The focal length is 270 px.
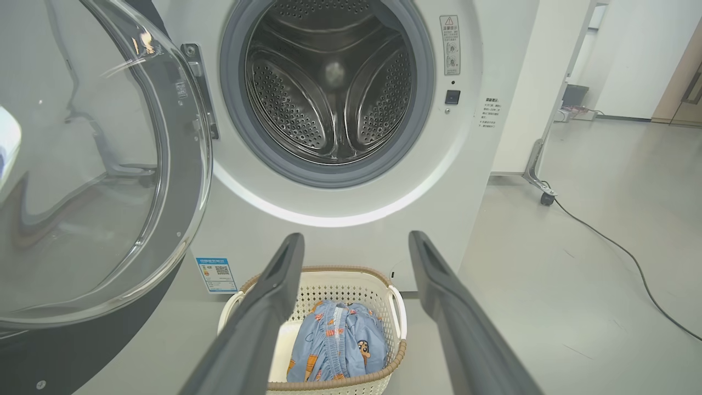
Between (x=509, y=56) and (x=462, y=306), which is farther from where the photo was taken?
(x=509, y=56)

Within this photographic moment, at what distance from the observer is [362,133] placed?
0.496 meters

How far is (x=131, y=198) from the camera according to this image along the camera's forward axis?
27.0 centimetres

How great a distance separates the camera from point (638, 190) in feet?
4.099

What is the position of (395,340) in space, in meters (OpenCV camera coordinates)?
(0.077, 0.216, 0.445)

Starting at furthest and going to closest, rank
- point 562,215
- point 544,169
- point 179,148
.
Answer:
point 544,169 > point 562,215 > point 179,148

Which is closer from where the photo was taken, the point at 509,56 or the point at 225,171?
the point at 509,56

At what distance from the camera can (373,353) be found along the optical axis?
45.2 cm

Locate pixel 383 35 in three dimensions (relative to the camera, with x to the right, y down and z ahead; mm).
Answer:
(49, -253, 386)

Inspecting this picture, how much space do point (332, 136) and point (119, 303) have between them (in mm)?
394

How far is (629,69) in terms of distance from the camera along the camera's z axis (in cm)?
236.7

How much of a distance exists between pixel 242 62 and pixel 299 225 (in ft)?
0.949

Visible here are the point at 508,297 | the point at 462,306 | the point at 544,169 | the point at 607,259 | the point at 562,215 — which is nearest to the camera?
the point at 462,306

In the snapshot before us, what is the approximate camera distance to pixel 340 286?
1.857ft

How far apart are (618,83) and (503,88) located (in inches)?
128.27

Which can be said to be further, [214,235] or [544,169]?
[544,169]

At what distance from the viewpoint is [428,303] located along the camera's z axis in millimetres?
83

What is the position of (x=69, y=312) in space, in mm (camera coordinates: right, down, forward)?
(-186, 68, 170)

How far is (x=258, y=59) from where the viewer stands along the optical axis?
0.408 meters

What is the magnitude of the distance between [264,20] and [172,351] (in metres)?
0.622

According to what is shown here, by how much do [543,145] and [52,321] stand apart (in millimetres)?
1439

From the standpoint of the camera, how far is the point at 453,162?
1.563ft

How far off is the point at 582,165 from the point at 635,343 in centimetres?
131.1
